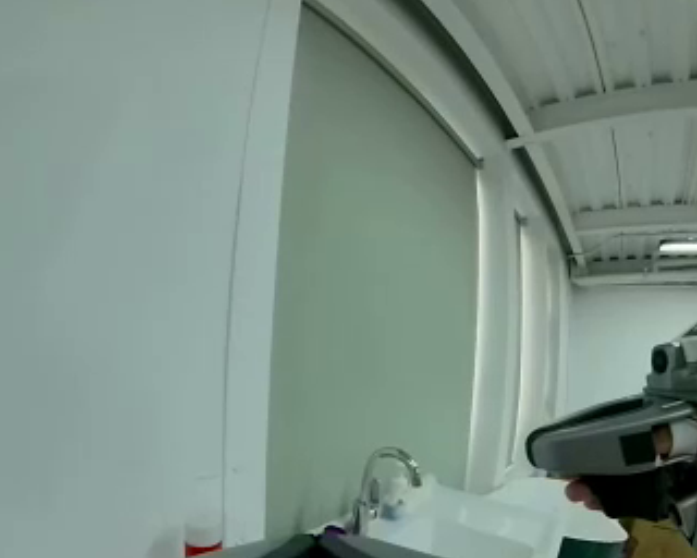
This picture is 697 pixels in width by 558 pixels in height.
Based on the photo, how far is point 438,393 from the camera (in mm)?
1427

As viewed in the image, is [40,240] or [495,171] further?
[495,171]

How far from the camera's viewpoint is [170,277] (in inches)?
19.08

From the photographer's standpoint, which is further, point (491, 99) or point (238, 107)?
point (491, 99)

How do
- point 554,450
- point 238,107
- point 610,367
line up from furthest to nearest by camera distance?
point 610,367 → point 238,107 → point 554,450

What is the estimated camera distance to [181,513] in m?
0.403

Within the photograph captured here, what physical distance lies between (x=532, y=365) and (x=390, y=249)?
6.870 ft

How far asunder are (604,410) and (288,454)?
2.438ft

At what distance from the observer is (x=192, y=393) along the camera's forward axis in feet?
1.544

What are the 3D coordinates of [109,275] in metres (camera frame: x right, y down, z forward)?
(-0.341, -0.022, 0.416)

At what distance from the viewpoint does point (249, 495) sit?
0.499 m

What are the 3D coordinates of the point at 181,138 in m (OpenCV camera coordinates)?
(-0.279, -0.256, 0.538)

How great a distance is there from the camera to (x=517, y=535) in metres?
0.676

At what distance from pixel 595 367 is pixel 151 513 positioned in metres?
5.157

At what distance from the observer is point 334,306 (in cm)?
95.8

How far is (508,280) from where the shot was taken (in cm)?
190.2

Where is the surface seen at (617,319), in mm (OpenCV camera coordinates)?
(3707, 336, 3909)

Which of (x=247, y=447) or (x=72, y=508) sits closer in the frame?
(x=72, y=508)

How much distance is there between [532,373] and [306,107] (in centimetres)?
262.0

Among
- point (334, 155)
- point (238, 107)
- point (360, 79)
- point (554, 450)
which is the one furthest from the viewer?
point (360, 79)

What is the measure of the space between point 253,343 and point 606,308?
201.42 inches

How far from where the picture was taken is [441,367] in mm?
1457

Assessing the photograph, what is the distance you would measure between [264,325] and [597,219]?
392.3 centimetres
